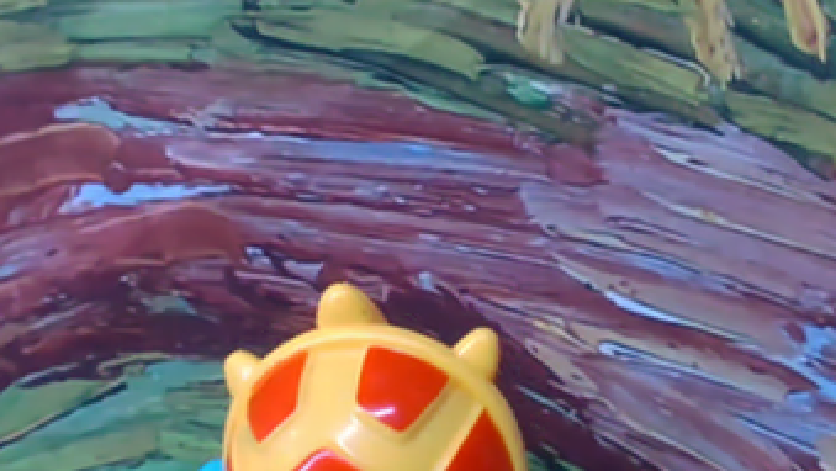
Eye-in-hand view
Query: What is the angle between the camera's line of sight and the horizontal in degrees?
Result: Approximately 83 deg
